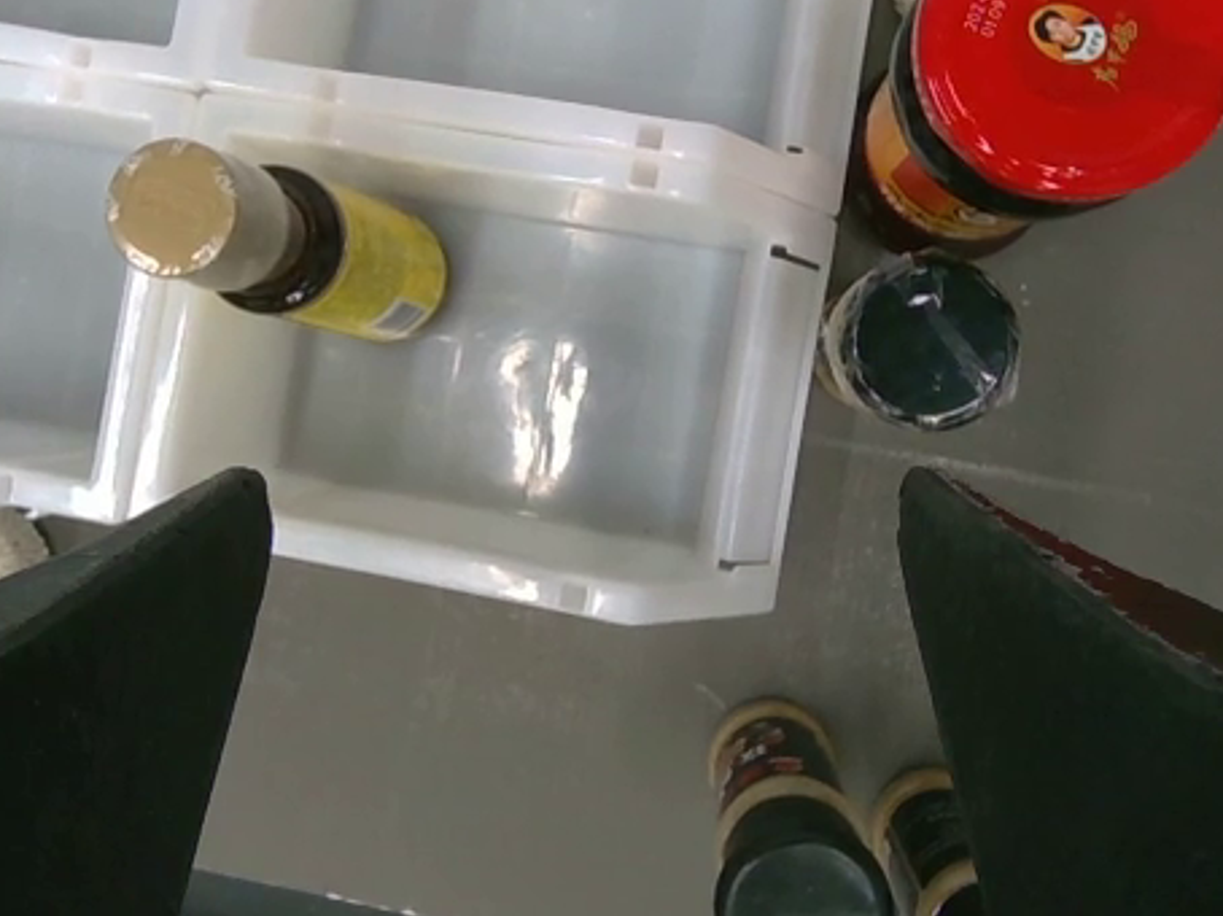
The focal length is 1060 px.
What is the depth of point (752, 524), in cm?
30.8
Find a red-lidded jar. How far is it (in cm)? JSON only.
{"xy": [1073, 44], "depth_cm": 21.3}
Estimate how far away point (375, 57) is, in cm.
36.2
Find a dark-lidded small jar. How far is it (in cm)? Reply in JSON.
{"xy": [804, 893], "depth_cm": 23.9}
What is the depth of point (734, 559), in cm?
30.5
